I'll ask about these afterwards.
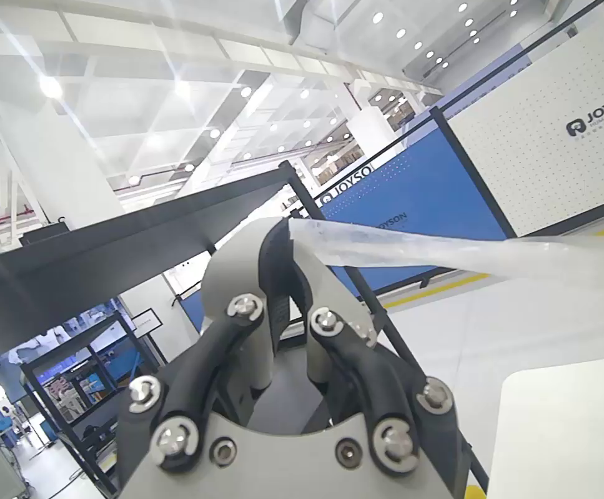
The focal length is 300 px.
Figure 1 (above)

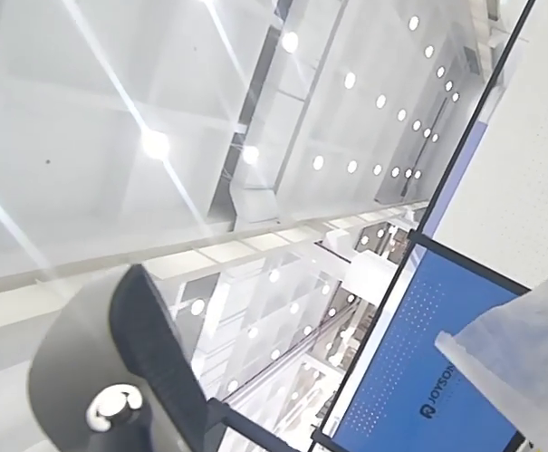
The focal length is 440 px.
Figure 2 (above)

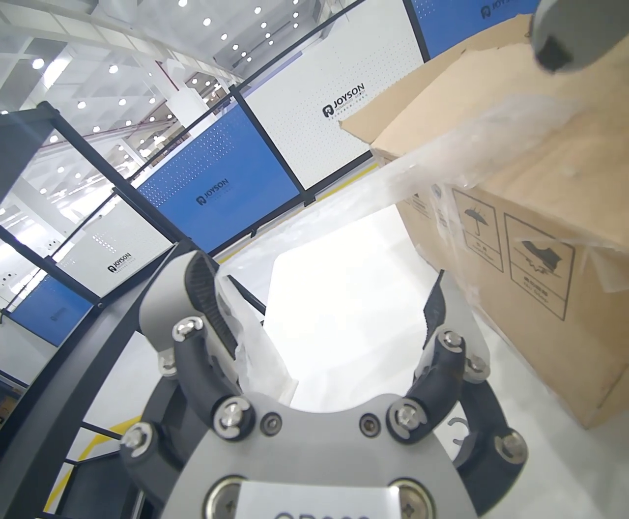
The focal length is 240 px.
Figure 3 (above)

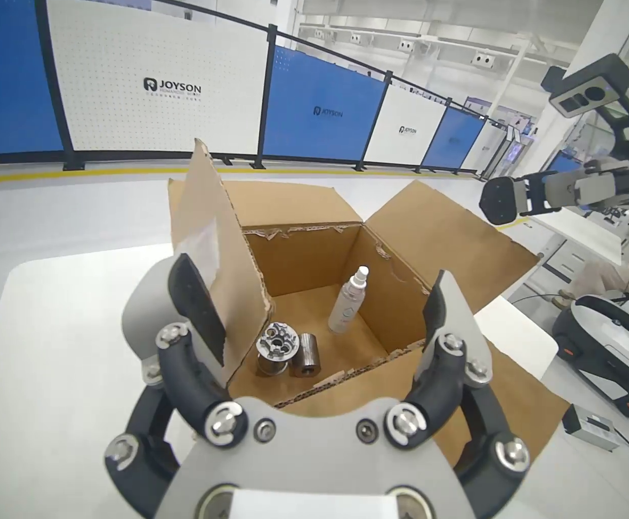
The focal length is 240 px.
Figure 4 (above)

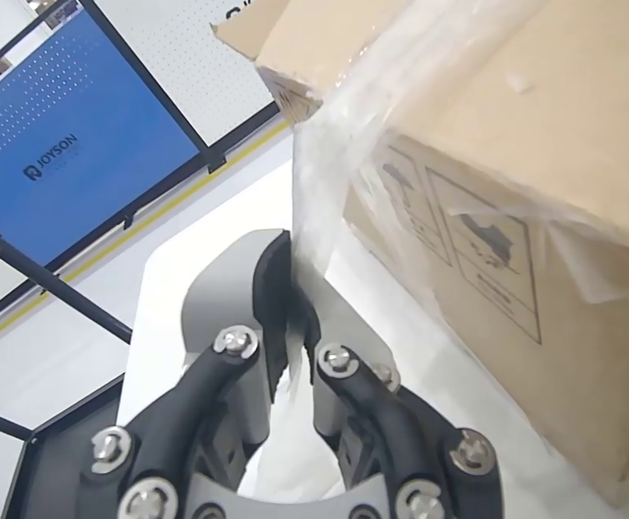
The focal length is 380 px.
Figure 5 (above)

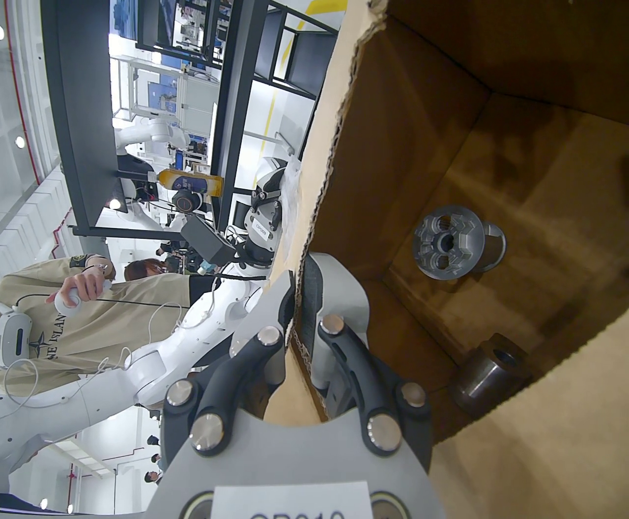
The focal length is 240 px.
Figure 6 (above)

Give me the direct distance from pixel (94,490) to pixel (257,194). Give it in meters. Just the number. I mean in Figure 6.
6.12
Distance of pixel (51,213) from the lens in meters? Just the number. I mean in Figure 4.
1.31
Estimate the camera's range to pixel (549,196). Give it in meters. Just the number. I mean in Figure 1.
1.87
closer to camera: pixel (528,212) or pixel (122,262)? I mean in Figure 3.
pixel (528,212)
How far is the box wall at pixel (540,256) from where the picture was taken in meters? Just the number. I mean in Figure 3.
0.09
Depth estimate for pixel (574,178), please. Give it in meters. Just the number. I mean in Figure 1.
1.76
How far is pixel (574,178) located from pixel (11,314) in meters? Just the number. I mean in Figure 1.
2.49
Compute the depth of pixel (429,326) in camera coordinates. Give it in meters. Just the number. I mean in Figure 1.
1.95
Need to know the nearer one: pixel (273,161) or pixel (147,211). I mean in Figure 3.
pixel (147,211)
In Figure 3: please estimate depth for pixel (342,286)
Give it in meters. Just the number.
0.36
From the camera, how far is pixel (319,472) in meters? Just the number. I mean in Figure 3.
0.05
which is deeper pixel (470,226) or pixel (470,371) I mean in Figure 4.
pixel (470,226)
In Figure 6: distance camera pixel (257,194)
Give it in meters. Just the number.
0.34
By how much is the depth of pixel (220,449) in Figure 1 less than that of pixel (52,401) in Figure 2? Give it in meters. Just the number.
0.02
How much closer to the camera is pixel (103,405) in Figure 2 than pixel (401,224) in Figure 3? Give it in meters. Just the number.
0.31
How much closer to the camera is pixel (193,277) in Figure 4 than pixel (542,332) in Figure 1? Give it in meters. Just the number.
1.23
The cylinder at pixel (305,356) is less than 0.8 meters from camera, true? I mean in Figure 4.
yes
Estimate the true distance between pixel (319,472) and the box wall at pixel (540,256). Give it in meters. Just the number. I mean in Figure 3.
0.11
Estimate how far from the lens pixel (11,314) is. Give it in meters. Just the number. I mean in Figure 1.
0.30
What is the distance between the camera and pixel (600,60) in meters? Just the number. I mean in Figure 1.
1.48
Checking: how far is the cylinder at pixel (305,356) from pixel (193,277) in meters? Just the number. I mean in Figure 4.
0.28
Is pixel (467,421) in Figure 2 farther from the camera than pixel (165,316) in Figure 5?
yes
